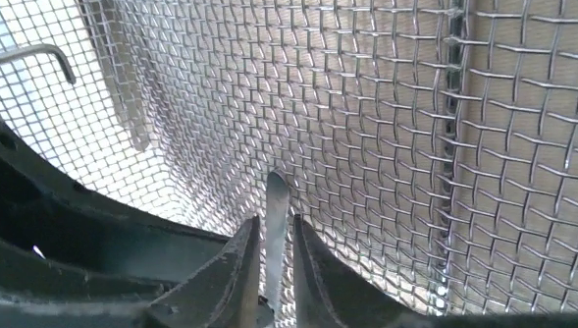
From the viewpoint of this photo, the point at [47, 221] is 6.5 inches away.
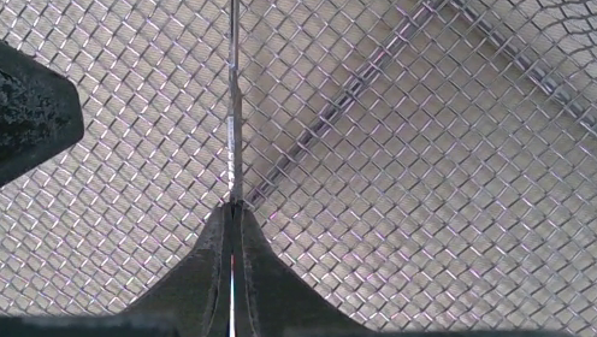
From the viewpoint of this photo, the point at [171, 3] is 5.9 inches away.
